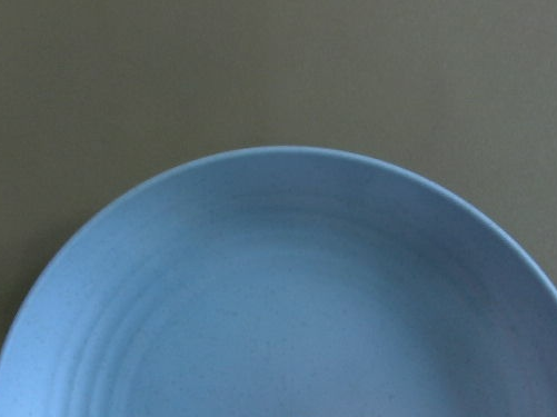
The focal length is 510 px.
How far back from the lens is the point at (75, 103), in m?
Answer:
0.234 meters
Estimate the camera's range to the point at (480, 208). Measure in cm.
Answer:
21.6 centimeters
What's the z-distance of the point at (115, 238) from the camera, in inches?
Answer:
7.8 inches
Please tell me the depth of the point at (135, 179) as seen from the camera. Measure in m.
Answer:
0.228 meters
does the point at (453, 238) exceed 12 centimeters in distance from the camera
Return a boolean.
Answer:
true
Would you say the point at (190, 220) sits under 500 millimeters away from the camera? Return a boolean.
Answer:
true
